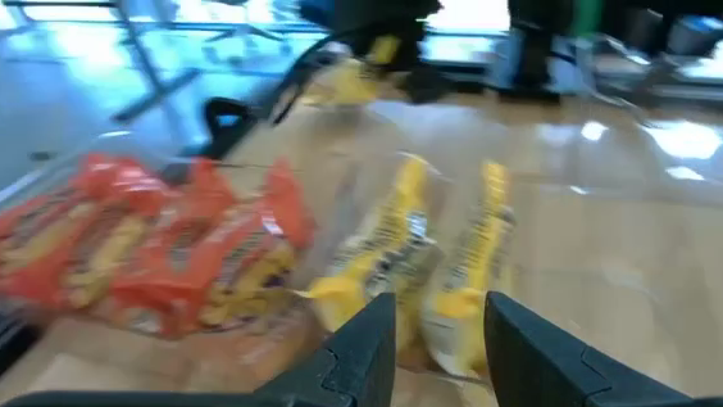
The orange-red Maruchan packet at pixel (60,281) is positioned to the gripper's left.
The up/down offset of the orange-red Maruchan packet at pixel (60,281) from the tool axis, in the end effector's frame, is 7 cm down.
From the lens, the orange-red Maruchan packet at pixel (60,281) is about 27 cm away.
